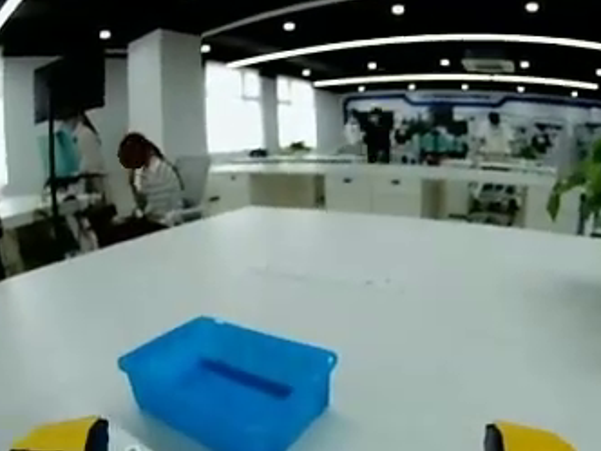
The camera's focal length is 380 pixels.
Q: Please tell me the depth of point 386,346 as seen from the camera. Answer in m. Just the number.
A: 0.427
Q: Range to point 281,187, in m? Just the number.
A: 3.799
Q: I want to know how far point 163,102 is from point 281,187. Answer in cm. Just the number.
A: 171.6
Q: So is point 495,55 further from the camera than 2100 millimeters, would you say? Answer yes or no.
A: Yes.
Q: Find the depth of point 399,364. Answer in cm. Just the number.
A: 38.8
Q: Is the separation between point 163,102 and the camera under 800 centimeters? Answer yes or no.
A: Yes.
